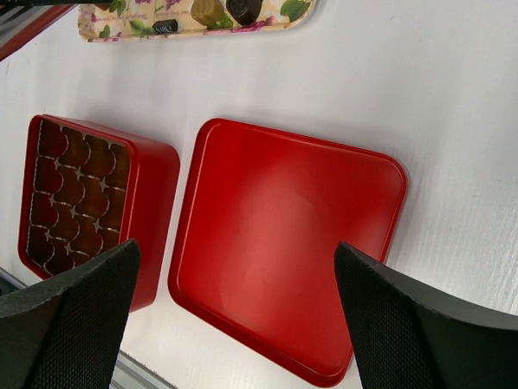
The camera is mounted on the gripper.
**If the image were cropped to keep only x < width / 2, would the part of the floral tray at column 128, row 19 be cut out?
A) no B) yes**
A) no

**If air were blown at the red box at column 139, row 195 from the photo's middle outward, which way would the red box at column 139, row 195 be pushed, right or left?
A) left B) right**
A) left

